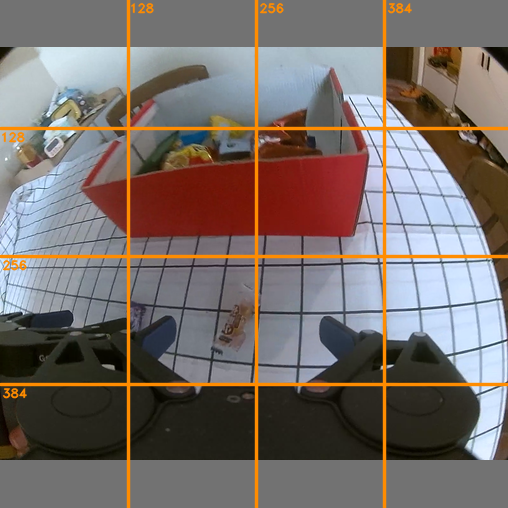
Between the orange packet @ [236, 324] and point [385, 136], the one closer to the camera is the orange packet @ [236, 324].
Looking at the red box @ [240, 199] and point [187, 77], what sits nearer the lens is the red box @ [240, 199].
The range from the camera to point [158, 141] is 31.5 cm.
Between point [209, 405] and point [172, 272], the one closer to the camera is point [209, 405].
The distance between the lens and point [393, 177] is 24.0 cm.
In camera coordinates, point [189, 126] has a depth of 33.0 cm.
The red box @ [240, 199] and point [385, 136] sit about 27.1 cm from each other.
